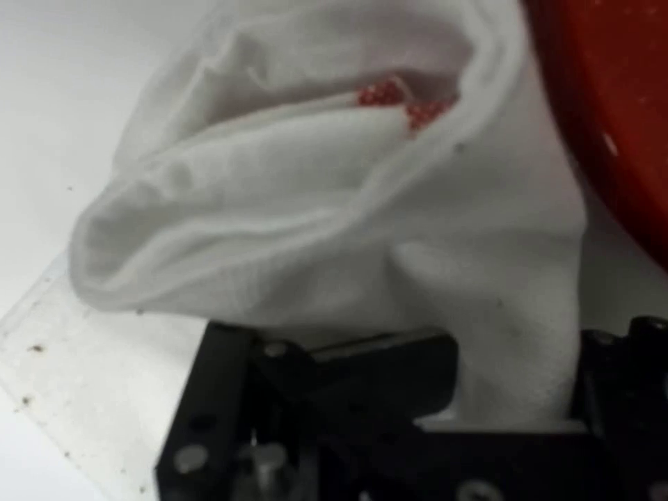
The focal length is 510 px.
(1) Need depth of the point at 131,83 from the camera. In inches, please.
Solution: 6.6 in
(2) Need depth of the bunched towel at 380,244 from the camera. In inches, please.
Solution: 5.1 in
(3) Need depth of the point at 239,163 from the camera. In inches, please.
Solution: 5.1 in
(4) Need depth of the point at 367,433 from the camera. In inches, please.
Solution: 3.5 in
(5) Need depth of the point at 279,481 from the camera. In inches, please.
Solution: 3.5 in
